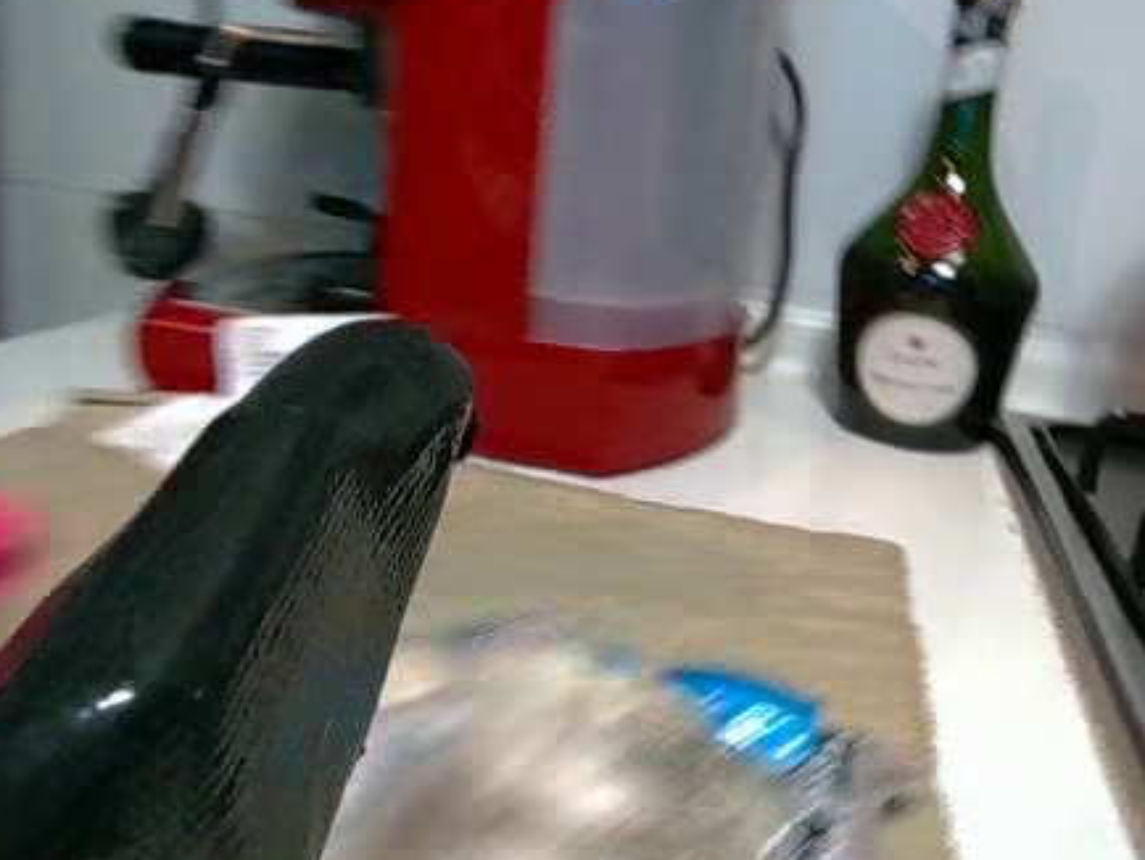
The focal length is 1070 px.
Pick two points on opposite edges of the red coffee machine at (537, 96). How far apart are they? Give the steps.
Real size ≈ 33.1 cm
Edges: (125, 34), (767, 132)
Size in the image = √((767 - 125)² + (132 - 34)²) = 649 px
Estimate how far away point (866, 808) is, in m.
0.229
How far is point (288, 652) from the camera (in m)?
0.064
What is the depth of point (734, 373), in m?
0.522
